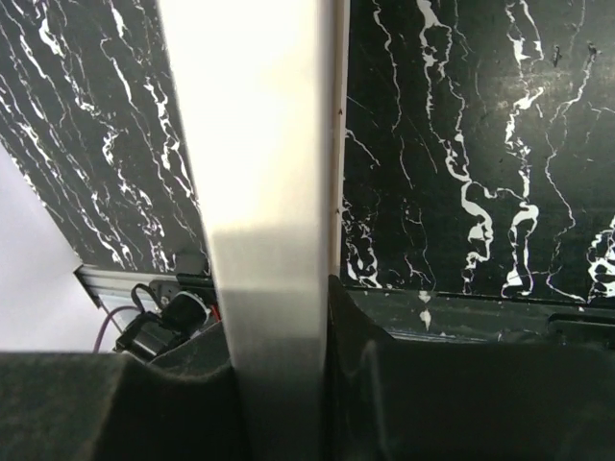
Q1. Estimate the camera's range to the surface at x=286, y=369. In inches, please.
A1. 3.4 in

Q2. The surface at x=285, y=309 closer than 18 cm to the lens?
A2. yes

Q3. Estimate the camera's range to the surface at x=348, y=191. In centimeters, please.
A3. 43.5 cm

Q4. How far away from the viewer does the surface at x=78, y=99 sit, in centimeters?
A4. 54.8 cm

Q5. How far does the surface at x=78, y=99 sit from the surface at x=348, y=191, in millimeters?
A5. 380 mm

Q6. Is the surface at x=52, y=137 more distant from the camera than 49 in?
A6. no

